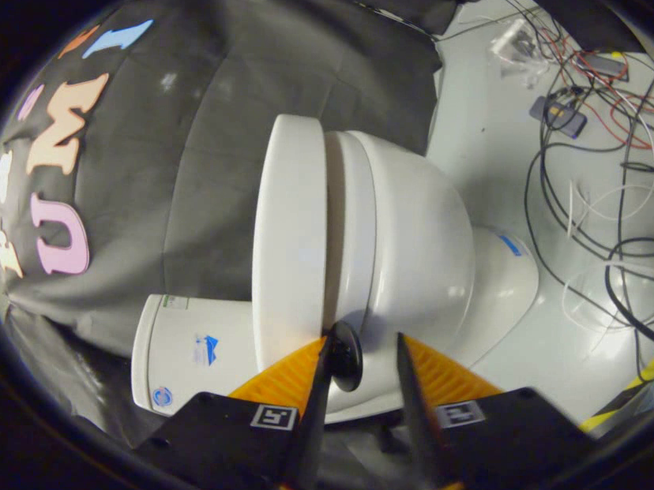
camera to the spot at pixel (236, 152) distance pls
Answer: 0.632 meters.
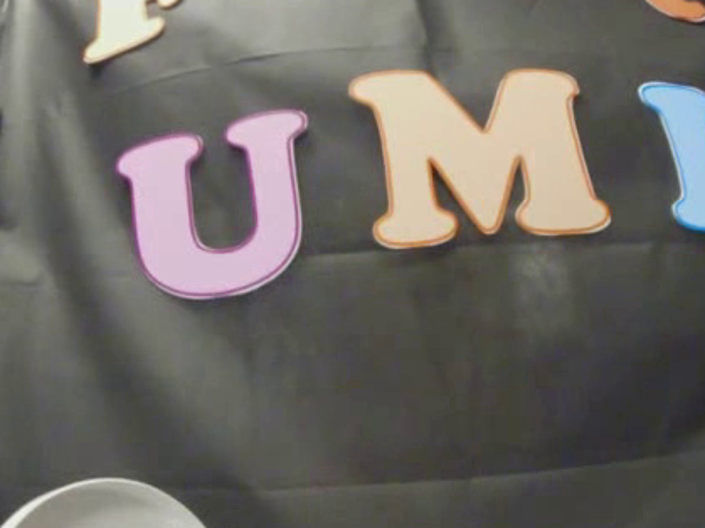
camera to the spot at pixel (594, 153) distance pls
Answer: 0.807 meters.
